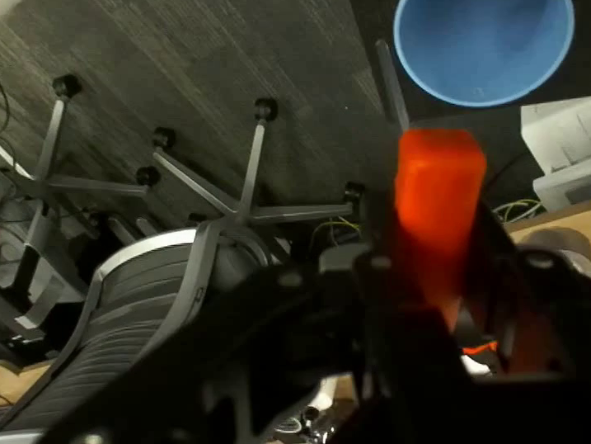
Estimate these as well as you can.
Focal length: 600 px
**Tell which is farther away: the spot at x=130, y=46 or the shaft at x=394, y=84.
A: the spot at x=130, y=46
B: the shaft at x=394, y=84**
A

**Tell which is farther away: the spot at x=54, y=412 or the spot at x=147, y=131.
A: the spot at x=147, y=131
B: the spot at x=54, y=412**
A

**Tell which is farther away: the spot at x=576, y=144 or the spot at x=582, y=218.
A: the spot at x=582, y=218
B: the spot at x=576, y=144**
B

